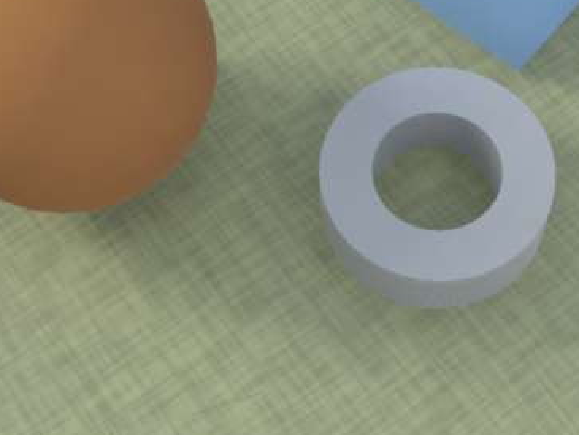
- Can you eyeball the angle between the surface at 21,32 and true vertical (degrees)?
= 67
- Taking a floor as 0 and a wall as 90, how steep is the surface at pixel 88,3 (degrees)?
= 23
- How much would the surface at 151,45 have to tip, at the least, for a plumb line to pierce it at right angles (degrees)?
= 50
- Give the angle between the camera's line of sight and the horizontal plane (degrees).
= 66
